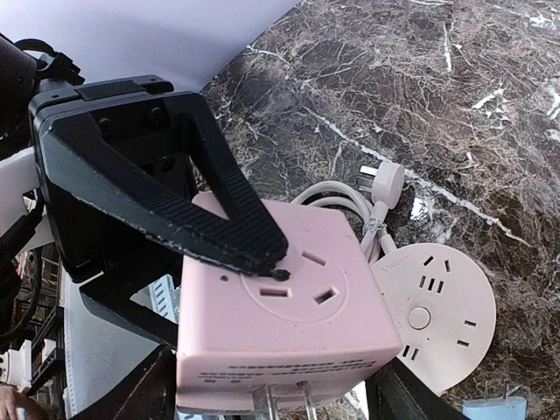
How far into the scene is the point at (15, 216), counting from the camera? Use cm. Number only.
9.8
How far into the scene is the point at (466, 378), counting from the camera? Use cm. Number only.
15.1
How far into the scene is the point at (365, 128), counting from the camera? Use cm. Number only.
28.2
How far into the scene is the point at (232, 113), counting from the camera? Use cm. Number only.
43.7
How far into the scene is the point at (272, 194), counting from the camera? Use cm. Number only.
32.1
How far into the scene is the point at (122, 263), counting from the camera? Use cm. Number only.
14.0
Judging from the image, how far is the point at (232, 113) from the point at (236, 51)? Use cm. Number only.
21.0
